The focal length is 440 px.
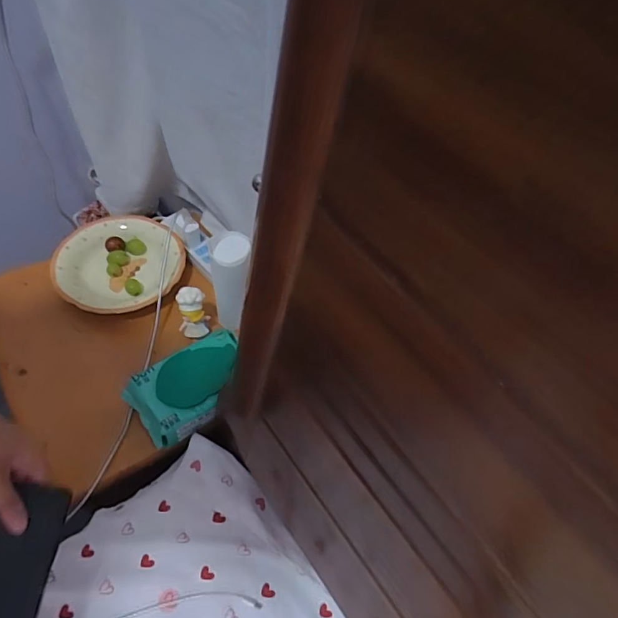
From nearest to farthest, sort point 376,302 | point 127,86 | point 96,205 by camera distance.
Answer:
point 376,302
point 127,86
point 96,205

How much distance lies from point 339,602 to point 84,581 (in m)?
0.28

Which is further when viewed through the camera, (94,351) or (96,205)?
(96,205)

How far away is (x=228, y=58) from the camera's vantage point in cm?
51.2

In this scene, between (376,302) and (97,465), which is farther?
(97,465)

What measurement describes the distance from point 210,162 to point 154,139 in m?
0.14

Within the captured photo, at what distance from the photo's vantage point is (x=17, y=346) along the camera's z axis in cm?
67.1

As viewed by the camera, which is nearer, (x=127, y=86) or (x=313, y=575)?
(x=313, y=575)

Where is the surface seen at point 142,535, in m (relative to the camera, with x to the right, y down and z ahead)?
(-0.193, 0.263, 0.514)

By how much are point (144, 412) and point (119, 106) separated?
1.569 ft

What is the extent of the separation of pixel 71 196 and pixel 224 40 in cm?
72.3

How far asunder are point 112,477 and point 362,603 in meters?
0.35

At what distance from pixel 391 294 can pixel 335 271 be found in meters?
0.04

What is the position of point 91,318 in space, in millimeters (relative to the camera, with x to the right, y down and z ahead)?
(-340, 15, 691)

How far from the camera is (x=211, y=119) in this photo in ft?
2.02

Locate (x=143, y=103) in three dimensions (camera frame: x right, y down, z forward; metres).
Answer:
(-0.251, -0.312, 0.670)

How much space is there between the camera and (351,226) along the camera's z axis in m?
0.21

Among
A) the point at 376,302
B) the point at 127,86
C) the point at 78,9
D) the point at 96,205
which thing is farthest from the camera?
the point at 96,205

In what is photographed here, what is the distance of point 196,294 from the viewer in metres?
0.65

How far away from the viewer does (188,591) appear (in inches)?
19.19

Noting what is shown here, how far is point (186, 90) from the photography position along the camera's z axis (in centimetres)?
60.3

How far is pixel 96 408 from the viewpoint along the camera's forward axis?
67.7cm

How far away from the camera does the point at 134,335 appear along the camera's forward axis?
703 mm
